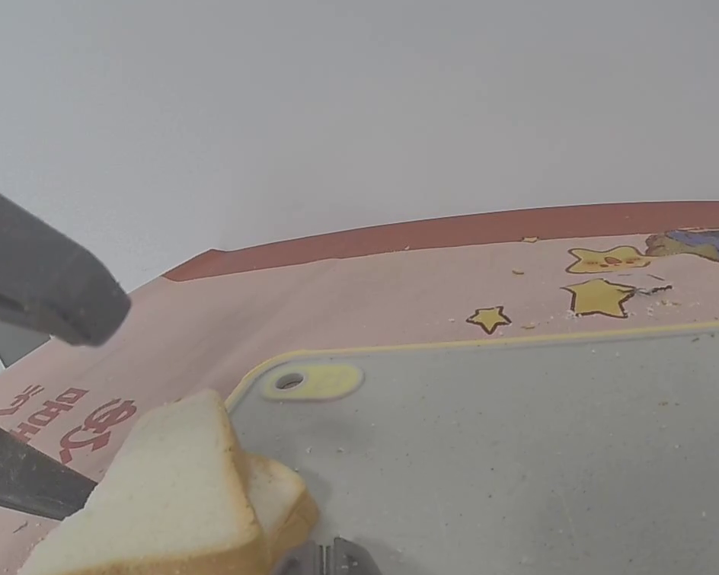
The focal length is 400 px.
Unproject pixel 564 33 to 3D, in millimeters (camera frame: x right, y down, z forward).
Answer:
(186, -234, 310)

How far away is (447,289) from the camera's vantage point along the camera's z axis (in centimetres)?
24.1

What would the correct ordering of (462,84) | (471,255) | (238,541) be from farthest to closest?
(462,84)
(471,255)
(238,541)

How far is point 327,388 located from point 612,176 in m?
0.346

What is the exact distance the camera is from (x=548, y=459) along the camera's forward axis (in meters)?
0.099

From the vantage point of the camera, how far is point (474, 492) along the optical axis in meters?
0.095

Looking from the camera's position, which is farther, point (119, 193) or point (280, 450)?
point (119, 193)

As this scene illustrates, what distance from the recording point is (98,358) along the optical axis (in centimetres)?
27.6

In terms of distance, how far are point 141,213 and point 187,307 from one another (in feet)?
1.118

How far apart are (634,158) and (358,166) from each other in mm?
280

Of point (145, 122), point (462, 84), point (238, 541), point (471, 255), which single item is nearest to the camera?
point (238, 541)

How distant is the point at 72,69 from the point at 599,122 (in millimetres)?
753

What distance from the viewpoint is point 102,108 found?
536 millimetres

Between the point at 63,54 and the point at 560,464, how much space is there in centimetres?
83.4

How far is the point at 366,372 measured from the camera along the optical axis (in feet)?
0.539

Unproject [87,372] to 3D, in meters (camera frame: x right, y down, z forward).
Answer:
(-0.206, 0.059, 0.251)

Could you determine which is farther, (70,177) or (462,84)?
(70,177)

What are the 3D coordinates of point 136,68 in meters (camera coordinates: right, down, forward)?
(-0.313, -0.328, 0.487)

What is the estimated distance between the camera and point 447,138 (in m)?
0.389

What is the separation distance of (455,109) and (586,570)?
0.392 m

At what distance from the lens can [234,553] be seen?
0.204 ft

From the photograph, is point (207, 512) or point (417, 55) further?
point (417, 55)

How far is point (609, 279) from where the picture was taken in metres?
0.204
